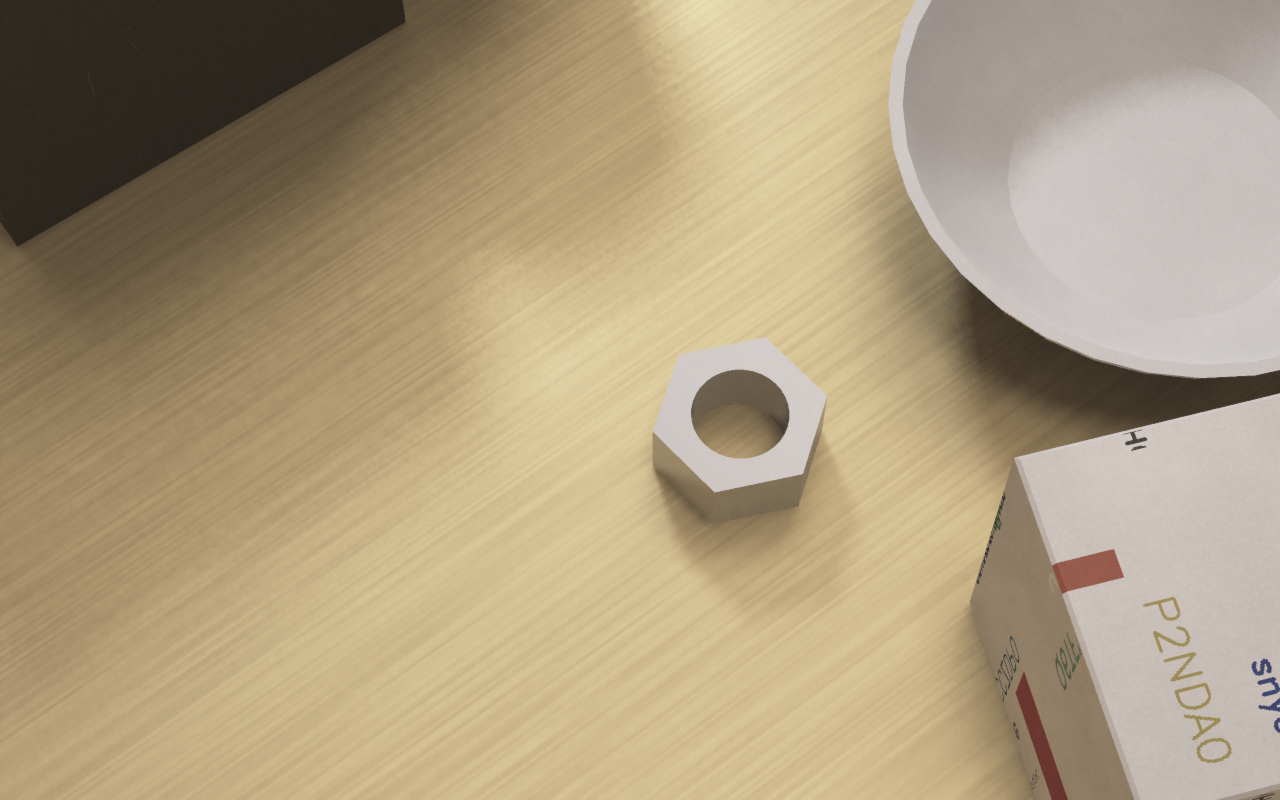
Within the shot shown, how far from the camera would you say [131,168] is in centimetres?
58.5

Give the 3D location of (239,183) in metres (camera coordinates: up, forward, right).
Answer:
(0.048, 0.589, -0.089)

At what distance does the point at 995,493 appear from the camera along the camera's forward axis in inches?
21.91

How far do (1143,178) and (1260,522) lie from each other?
0.132 metres

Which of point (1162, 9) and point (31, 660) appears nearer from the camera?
point (31, 660)

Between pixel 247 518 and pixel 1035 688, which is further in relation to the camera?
pixel 247 518

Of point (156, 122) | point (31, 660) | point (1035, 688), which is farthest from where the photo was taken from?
point (156, 122)

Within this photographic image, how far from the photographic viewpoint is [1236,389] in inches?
22.32

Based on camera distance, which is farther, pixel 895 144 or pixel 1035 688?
pixel 895 144

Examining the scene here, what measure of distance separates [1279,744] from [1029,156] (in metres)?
0.175

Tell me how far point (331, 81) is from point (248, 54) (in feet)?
0.091

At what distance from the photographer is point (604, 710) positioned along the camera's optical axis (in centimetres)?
53.6

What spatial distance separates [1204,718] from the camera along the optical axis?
0.458 metres

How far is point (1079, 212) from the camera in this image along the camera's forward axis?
581mm

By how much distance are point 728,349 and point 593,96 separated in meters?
0.080

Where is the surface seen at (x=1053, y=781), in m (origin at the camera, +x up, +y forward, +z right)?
(-0.073, 0.509, 0.079)

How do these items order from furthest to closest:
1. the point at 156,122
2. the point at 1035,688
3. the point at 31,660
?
1. the point at 156,122
2. the point at 31,660
3. the point at 1035,688

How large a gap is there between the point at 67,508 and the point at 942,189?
0.646ft

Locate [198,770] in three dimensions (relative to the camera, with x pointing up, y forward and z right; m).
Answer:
(-0.074, 0.531, -0.089)

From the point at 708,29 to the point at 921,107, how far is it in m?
0.063

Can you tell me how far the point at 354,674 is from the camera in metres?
0.540

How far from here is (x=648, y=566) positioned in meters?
0.550

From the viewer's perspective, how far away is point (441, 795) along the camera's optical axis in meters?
0.529
